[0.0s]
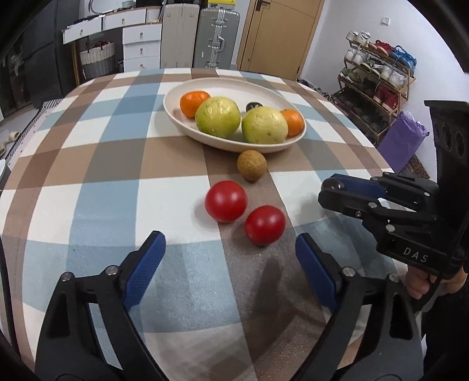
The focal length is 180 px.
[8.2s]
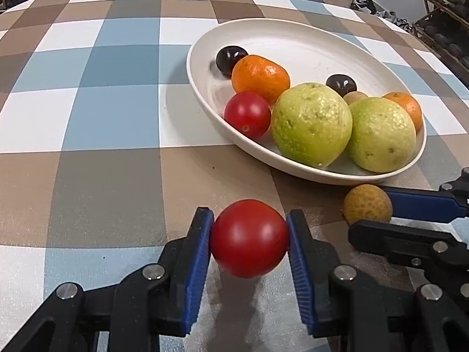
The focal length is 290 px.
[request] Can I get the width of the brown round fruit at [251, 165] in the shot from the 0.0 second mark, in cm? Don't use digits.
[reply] three centimetres
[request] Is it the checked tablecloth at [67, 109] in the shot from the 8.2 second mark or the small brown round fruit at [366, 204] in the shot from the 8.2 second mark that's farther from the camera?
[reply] the checked tablecloth
